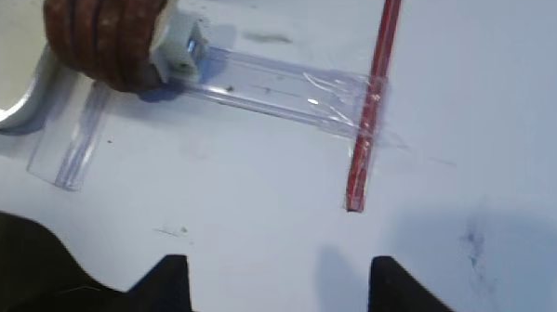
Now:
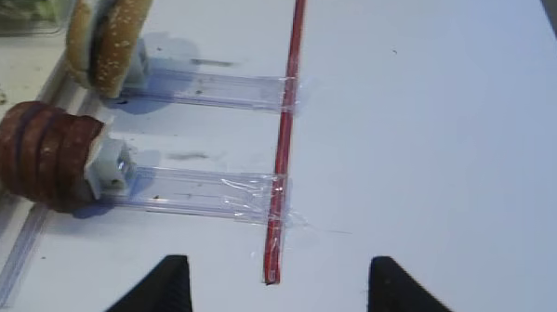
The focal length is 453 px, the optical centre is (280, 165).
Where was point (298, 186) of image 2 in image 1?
[398, 93]
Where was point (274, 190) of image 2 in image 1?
[369, 98]
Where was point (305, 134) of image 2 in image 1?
[417, 22]
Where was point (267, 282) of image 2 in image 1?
[348, 209]
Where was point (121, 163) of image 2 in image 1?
[191, 44]
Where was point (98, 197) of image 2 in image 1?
[165, 80]
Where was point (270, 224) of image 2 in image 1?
[359, 140]
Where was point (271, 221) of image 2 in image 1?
[360, 137]
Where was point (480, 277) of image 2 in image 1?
out of view
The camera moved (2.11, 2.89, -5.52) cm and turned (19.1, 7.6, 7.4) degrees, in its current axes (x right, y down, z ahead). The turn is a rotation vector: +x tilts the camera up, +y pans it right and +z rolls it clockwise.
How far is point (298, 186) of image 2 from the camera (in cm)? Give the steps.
Same point in image 1: (398, 93)
Lens distortion: small
Without the rotation = (398, 93) rotated by (-19.1, -7.6, -7.4) degrees = (335, 235)
Shift in y = 235 - 186 = 49 px
Pixels from centre = 235 - 165 = 70 px
Depth = (focal length * move down - pixels from centre * move ahead) / shift = (453 * 2.89 - 70 * (-5.52)) / 49 = (1309.17 - (-386.4)) / 49 = 1695.57 / 49 = 34.6 cm
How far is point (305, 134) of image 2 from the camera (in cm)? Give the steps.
Same point in image 1: (417, 22)
Lens distortion: small
Without the rotation = (417, 22) rotated by (-19.1, -7.6, -7.4) degrees = (340, 168)
Shift in x = 340 - 305 = 35 px
Pixels from centre = 340 - 280 = 60 px
Depth = (focal length * move right - pixels from centre * move ahead) / shift = (453 * 2.11 - 60 * (-5.52)) / 35 = (955.83 - (-331.2)) / 35 = 1287.03 / 35 = 36.8 cm
